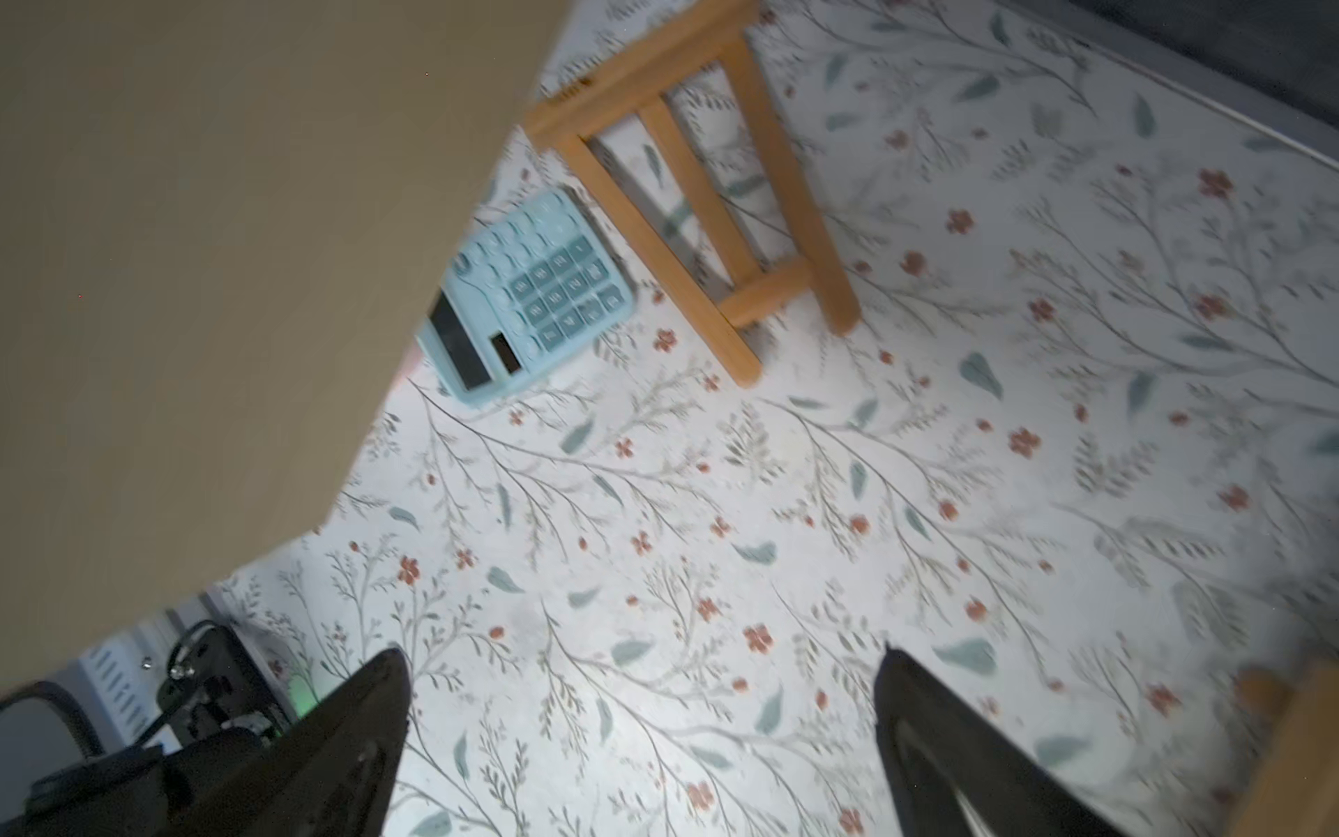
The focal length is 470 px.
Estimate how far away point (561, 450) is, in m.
0.344
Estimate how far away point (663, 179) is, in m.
0.366
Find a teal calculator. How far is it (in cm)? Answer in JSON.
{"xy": [537, 289], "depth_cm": 34.7}
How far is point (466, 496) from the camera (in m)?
0.352
